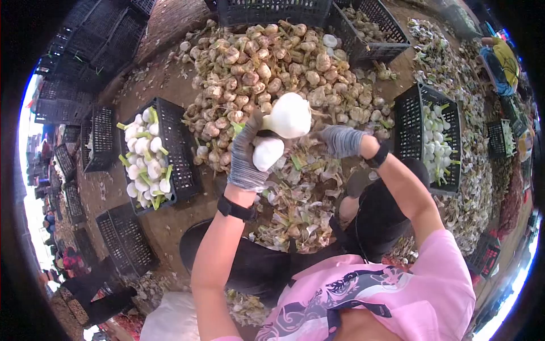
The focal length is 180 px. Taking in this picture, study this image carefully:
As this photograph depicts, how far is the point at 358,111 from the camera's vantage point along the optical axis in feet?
2.03

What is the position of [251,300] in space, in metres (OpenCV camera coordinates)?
(-0.148, 0.644, 0.710)

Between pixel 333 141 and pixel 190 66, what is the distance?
89.2 centimetres

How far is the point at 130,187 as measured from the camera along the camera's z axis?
552 mm

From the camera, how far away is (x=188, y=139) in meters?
0.73

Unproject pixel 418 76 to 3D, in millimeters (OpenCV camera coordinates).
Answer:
(796, -567, 638)

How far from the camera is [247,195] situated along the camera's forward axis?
0.29 m

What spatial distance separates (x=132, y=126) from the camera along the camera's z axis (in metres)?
0.54

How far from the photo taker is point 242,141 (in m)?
0.26

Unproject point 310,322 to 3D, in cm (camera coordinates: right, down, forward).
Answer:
(4.3, 21.0, 17.7)

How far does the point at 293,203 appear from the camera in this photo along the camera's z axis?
723 millimetres

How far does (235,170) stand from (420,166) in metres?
0.64

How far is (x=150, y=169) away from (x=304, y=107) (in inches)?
23.28

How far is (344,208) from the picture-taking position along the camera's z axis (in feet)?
2.19

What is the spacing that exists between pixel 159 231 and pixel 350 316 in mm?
1046

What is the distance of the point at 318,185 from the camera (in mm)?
743

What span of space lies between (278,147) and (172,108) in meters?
0.67

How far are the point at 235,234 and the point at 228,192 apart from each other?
7.5cm
